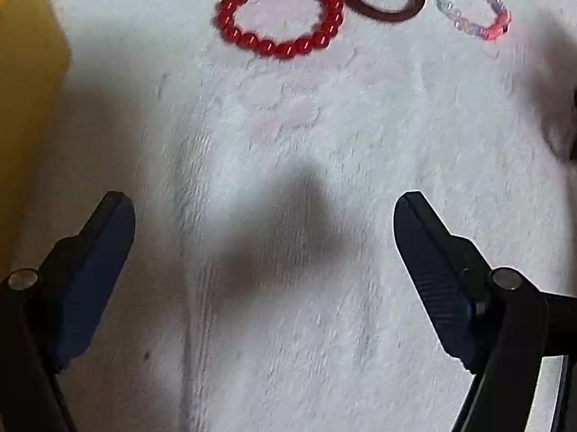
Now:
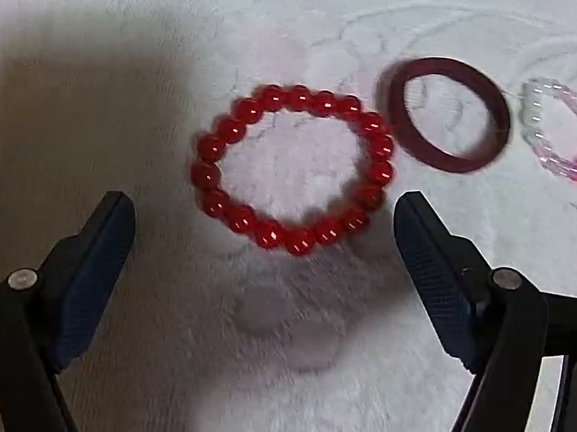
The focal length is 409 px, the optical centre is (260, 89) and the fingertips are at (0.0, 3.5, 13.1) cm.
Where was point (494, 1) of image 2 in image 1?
out of view
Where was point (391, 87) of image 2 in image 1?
out of view
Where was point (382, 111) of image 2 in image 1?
out of view
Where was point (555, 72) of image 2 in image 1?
out of view
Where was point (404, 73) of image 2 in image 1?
out of view
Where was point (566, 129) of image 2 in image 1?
[477, 7]
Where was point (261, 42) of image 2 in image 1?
out of view
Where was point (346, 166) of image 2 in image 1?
[312, 17]
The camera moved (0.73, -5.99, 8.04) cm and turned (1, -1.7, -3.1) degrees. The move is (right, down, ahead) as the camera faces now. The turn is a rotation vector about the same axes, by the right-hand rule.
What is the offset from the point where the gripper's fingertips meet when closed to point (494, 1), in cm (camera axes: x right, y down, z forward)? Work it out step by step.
Match in image 1: out of view, so can't triangulate
Estimated depth ≈ 19.8 cm
Right of the camera ≈ 13.1 cm
Down from the camera ≈ -4.9 cm
Offset = (right, down, depth) − fingertips = (13.1, -4.9, 19.8) − (0.0, 3.5, 13.1) = (13.1, -8.4, 6.7) cm
Would closing now pinch that exact spot? no
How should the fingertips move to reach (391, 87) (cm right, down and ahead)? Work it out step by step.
Match in image 1: out of view, so can't triangulate
Estimated depth ≈ 14.9 cm
Right of the camera = (x − centre x) × depth / focal length = (391 − 260) × 14.9 / 409 = 4.8 cm
Down from the camera = (y − centre y) × depth / focal length = (87 − 89) × 14.9 / 409 = -0.1 cm
Offset = (right, down, depth) − fingertips = (4.8, -0.1, 14.9) − (0.0, 3.5, 13.1) = (4.8, -3.6, 1.8) cm
Would closing now pinch that exact spot? no
